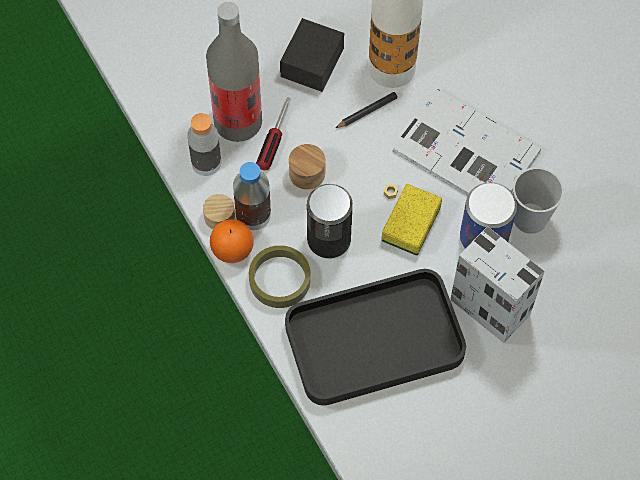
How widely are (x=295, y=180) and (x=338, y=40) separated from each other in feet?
0.802

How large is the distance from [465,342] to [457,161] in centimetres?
30.6

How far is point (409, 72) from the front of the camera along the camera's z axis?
93.69 inches

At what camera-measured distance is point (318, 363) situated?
2196mm

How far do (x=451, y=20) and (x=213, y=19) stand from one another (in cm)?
38.5

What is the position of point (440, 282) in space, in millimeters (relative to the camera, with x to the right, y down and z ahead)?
(177, 62, 2225)

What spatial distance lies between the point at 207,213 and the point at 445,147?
1.257 ft

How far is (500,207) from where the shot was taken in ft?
7.174

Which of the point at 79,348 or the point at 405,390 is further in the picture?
the point at 79,348

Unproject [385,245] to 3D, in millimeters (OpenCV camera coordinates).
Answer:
(98, 8, 2282)

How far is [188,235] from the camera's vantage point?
314.9 centimetres

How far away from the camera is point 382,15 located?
223.6 centimetres

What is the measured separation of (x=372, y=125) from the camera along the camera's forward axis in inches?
93.39

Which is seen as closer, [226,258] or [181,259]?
[226,258]

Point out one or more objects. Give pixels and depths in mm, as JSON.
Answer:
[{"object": "marker", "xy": [367, 110], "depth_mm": 2371}, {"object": "bottle", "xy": [252, 196], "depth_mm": 2201}]

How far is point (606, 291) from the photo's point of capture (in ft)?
7.382

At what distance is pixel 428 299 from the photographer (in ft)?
7.349

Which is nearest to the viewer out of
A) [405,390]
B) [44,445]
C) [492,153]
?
[405,390]
